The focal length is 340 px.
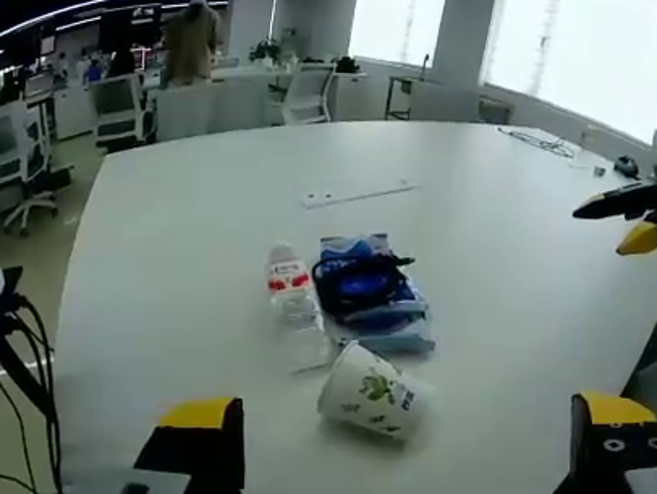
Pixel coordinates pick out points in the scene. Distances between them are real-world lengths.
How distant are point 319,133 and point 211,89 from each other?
45.4cm

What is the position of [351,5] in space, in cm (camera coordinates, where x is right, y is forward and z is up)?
(12.9, 403.9, 346.3)

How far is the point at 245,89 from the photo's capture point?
1169 millimetres

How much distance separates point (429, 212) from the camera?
64.6 cm

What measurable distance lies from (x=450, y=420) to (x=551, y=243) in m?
0.472

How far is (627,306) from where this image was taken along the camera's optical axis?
0.405 metres

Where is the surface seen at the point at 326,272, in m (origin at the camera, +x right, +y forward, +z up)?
(-0.003, 0.442, -0.033)

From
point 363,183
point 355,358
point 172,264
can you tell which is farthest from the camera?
point 363,183

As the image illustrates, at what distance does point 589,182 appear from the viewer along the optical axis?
98.4 cm

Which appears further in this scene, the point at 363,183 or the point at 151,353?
the point at 363,183

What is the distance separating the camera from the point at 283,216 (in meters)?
0.605

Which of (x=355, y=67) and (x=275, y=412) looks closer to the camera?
(x=275, y=412)

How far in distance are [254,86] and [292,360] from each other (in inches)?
44.77

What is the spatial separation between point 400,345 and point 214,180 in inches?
22.56

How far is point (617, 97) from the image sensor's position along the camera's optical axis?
5.324 feet

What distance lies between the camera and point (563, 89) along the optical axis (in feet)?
6.576

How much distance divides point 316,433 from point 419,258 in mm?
323

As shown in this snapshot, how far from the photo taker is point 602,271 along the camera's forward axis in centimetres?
49.5

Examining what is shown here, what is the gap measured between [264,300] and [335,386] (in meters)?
0.189

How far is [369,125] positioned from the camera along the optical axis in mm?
1255

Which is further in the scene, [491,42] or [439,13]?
[439,13]

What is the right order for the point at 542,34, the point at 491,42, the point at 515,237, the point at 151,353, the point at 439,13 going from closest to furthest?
the point at 151,353 → the point at 515,237 → the point at 542,34 → the point at 491,42 → the point at 439,13

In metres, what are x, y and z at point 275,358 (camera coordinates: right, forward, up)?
(-0.060, 0.347, -0.117)
